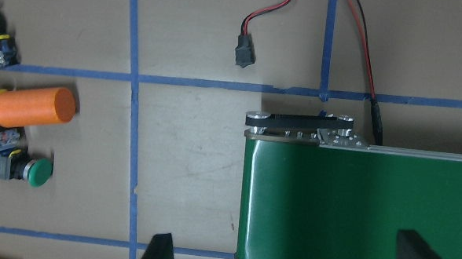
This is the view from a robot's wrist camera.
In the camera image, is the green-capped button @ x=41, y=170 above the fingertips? yes
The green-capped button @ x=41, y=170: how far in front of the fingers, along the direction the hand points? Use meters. 0.313 m
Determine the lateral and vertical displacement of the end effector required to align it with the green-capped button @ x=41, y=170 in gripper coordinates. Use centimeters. left: 29.5 cm; down: 6.0 cm
